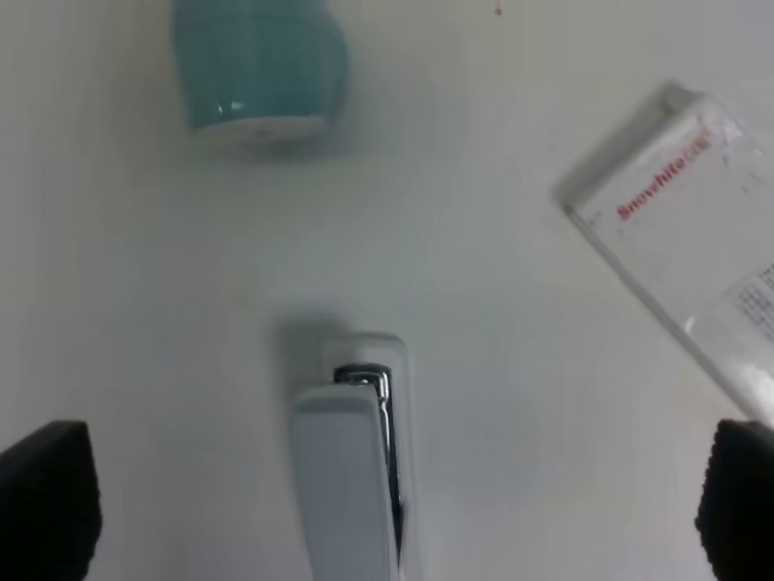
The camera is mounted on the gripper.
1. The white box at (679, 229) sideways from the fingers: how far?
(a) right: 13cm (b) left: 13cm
(a) right: 13cm
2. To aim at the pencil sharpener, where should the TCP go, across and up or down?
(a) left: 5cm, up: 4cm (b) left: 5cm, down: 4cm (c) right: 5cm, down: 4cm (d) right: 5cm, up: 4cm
(a) left: 5cm, up: 4cm
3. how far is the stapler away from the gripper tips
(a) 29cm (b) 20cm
(b) 20cm
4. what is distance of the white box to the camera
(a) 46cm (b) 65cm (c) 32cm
(c) 32cm
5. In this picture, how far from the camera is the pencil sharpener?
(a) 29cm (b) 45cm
(a) 29cm
